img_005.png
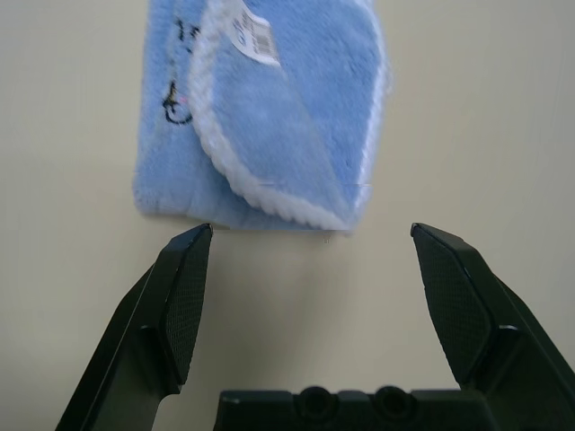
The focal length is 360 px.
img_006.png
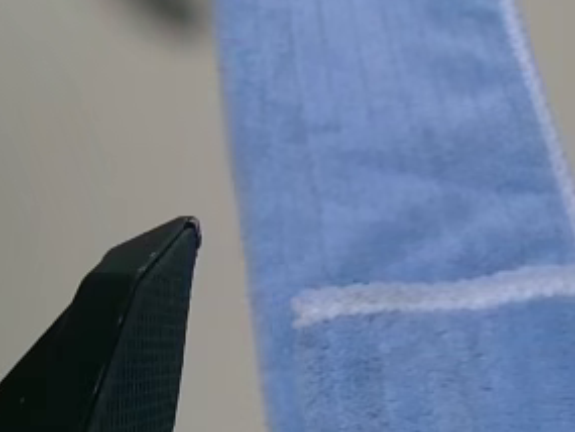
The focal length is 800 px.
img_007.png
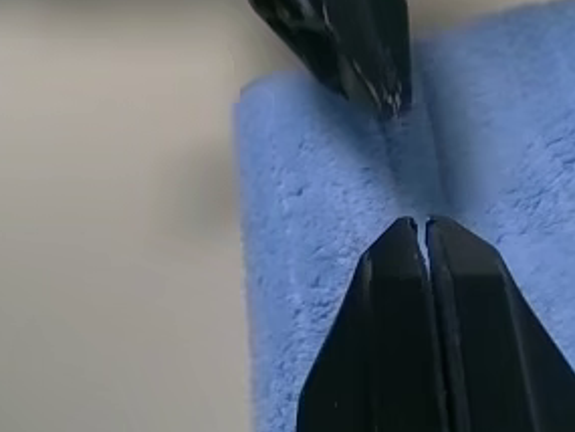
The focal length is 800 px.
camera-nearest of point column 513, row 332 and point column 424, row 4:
Point column 513, row 332
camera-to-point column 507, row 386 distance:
91 mm
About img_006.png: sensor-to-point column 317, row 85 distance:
294 mm
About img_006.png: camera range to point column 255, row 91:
293 mm
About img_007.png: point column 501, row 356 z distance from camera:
95 mm
